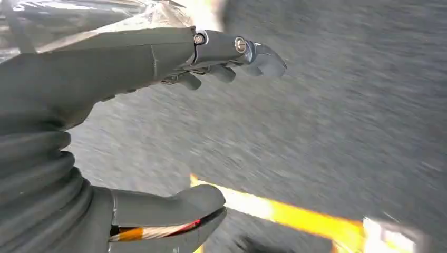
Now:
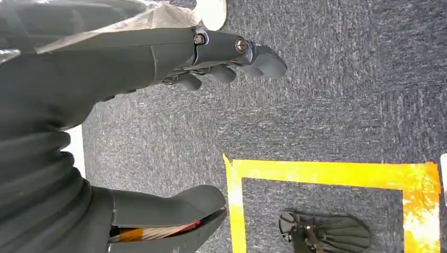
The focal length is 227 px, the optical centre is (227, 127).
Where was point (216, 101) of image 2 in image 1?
[195, 125]
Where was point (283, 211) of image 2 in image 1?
[239, 238]
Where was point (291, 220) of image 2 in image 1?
[244, 248]
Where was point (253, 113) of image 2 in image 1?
[228, 146]
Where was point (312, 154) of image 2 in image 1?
[271, 193]
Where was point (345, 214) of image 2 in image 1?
[289, 250]
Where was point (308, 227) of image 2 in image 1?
out of view
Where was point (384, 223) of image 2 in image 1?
out of view
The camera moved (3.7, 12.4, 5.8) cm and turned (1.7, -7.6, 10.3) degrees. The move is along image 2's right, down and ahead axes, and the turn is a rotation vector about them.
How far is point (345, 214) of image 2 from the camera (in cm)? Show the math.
In image 1: (289, 250)
Lens distortion: small
Without the rotation = (289, 250) rotated by (-1.7, 7.6, -10.3) degrees = (348, 249)
Disparity in y = 249 - 214 = 35 px
Pixels from centre = 249 - 127 = 122 px
Depth = (focal length * move down - pixels from centre * move ahead) / disparity = (227 * 12.4 - 122 * 5.8) / 35 = (2814.8 - 707.6) / 35 = 2107.2 / 35 = 60.2 cm
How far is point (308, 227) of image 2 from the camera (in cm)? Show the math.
In image 1: out of view, so can't triangulate
Estimated depth: about 61.2 cm
